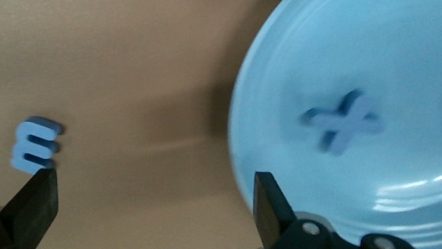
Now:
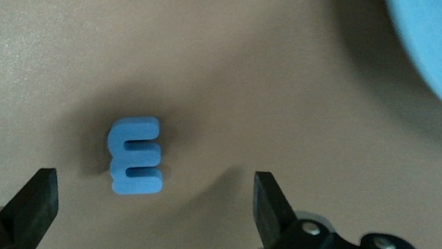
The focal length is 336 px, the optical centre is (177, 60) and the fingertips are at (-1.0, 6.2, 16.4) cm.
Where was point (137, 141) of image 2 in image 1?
[37, 137]
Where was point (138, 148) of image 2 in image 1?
[37, 142]
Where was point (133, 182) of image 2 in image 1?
[26, 164]
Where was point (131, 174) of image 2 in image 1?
[27, 157]
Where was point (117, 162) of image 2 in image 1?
[19, 146]
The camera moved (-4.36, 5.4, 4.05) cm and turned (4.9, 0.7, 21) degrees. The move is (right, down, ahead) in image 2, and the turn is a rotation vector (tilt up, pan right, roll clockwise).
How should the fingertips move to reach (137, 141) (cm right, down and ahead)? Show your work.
Same point in image 1: (37, 137)
Lens distortion: small
With the camera's turn undone = (37, 137) rotated by (-4.9, -0.7, -21) degrees = (72, 216)
Disparity in y = 216 - 141 = 75 px
Pixels from centre = 216 - 60 = 156 px
Depth = (focal length * move down - pixels from centre * move ahead) / disparity = (336 * 5.4 - 156 * 4.05) / 75 = (1814.4 - 631.8) / 75 = 1182.6 / 75 = 15.8 cm
Right of the camera = (x - centre x) * depth / focal length = (137 - 177) * 15.8 / 336 = -1.9 cm
Down from the camera = (y - centre y) * depth / focal length = (141 - 60) * 15.8 / 336 = 3.8 cm
From the fingertips = (right, down, depth) - fingertips = (-1.9, 3.8, 15.8) - (-1.0, 6.2, 16.4) = (-0.9, -2.4, -0.6) cm
Is that point where the fingertips would close? no
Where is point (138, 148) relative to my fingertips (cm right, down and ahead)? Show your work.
Same point in image 1: (37, 142)
Lens distortion: small
With the camera's turn undone = (37, 142) rotated by (-4.9, -0.7, -21) degrees = (73, 221)
Disparity in y = 221 - 148 = 73 px
Pixels from centre = 221 - 60 = 161 px
Depth = (focal length * move down - pixels from centre * move ahead) / disparity = (336 * 5.4 - 161 * 4.05) / 73 = (1814.4 - 652.05) / 73 = 1162.35 / 73 = 15.9 cm
Right of the camera = (x - centre x) * depth / focal length = (138 - 177) * 15.9 / 336 = -1.8 cm
Down from the camera = (y - centre y) * depth / focal length = (148 - 60) * 15.9 / 336 = 4.2 cm
From the fingertips = (right, down, depth) - fingertips = (-1.8, 4.2, 15.9) - (-1.0, 6.2, 16.4) = (-0.8, -2.0, -0.5) cm
Is that point where the fingertips would close? no
